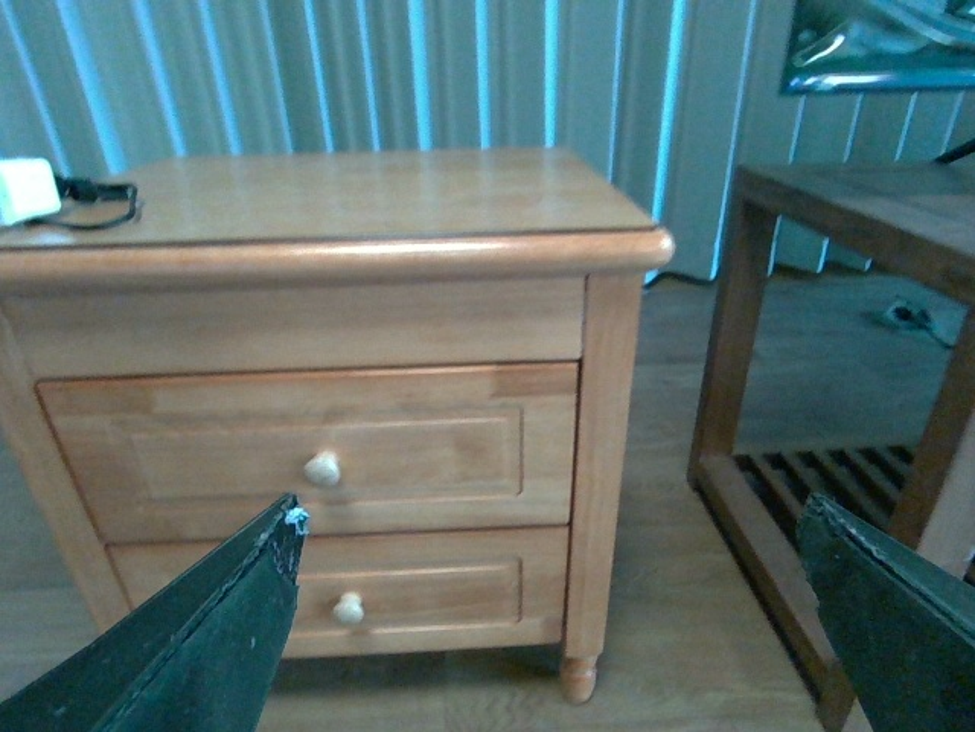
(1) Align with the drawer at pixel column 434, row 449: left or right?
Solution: left
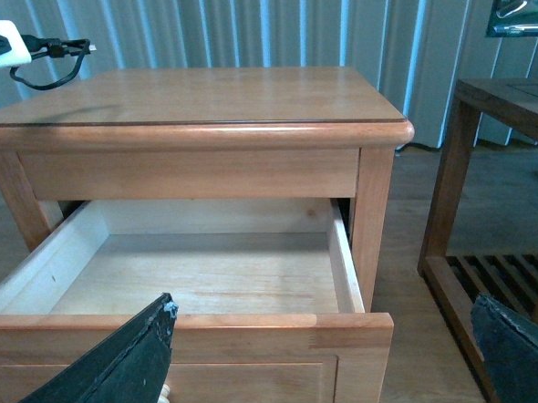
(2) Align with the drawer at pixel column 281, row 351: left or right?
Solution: left
